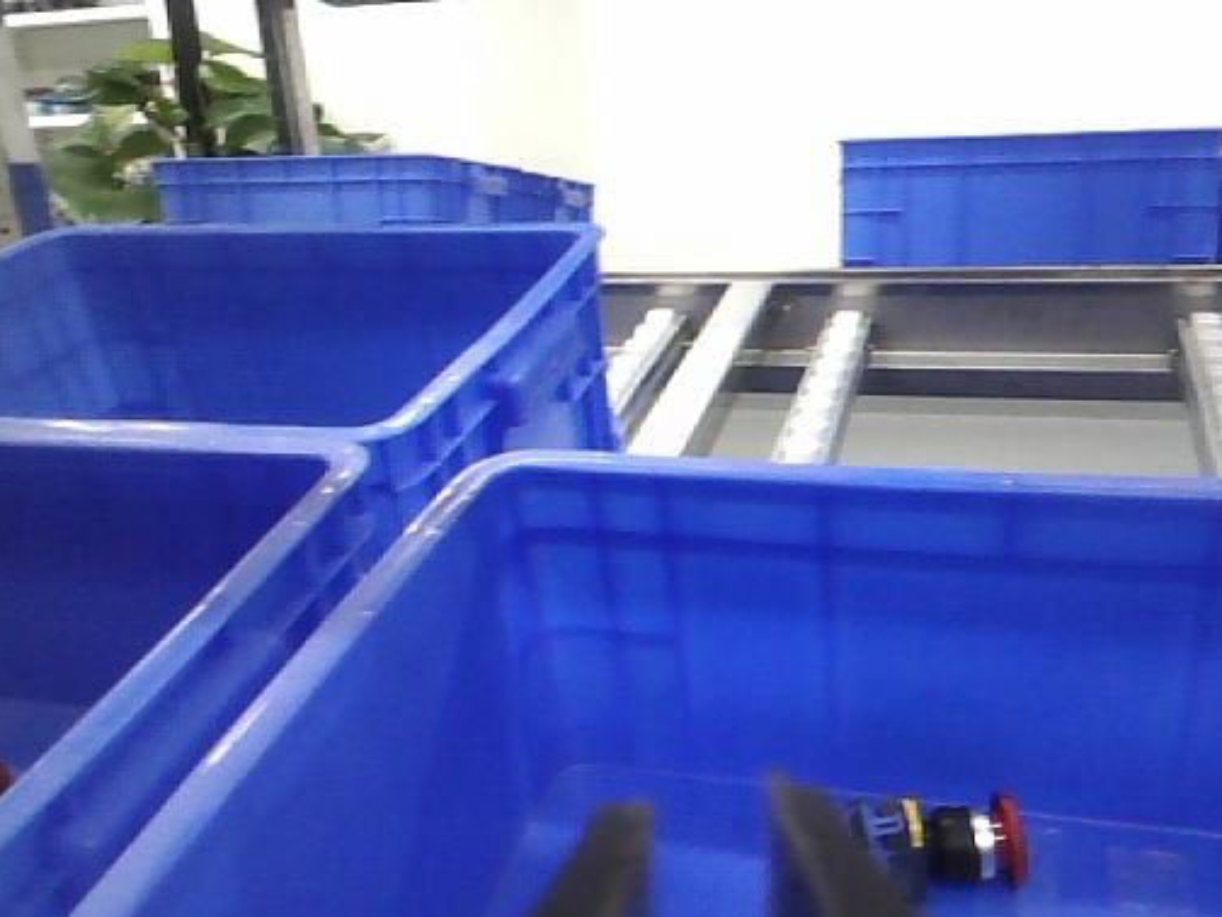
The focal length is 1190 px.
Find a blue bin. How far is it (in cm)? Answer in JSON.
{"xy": [115, 593], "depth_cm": 57.6}
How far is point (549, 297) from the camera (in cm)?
67.1
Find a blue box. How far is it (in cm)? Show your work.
Location: (1029, 200)
Edges: (846, 203), (1221, 195)
Size in pixels = √((1221 − 846)² + (203 − 195)²) = 375 px
Real size ≈ 42.5 cm
Distance = focal length × real size ÷ size in pixels = 1190 × 42.5 ÷ 375 = 134.9 cm
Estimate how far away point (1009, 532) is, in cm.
44.6
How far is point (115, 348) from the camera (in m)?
0.909
